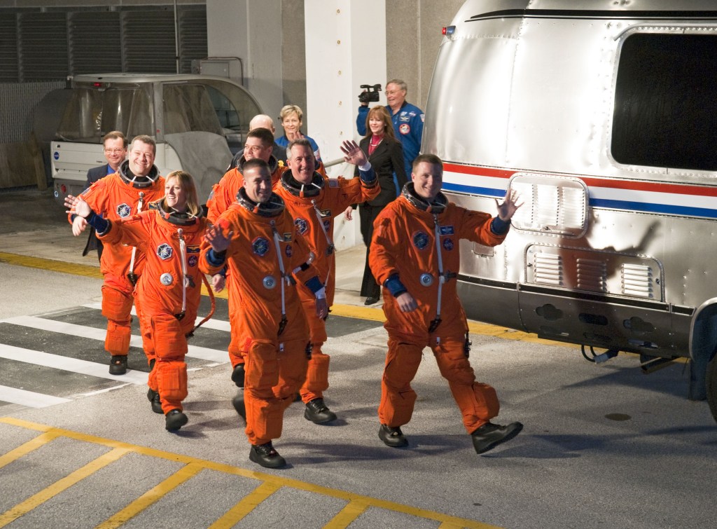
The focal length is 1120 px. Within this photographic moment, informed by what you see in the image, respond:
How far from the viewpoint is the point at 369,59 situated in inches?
509

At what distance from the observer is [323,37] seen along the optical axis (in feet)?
41.9

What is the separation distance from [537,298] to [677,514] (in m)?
1.80

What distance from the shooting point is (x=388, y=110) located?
11.7m

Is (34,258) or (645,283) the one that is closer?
(645,283)

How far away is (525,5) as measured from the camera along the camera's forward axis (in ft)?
23.4

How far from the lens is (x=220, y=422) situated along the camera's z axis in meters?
7.51

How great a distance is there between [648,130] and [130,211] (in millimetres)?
3933

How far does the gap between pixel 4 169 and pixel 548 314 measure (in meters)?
14.4

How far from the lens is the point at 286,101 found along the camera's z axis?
1625 cm

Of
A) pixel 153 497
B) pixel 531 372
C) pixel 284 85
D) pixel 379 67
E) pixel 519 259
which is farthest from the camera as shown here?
pixel 284 85

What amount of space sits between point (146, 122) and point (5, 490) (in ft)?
27.0

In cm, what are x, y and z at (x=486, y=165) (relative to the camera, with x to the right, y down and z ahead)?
(84, -64, 732)

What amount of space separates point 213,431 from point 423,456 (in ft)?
4.68

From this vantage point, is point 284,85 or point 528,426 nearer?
point 528,426

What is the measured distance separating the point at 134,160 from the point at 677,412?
14.1 feet

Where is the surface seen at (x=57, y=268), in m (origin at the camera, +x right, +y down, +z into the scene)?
(-3.45, 0.05, 12.88)

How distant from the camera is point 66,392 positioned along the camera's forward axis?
8.30 m

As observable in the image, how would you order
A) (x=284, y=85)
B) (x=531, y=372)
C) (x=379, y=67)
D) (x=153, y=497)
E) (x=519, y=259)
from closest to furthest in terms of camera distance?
(x=153, y=497) < (x=519, y=259) < (x=531, y=372) < (x=379, y=67) < (x=284, y=85)

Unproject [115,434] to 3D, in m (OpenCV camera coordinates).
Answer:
(-1.58, 1.10, 7.26)

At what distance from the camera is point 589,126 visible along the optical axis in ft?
22.5

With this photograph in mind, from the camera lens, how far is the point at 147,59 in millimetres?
21969
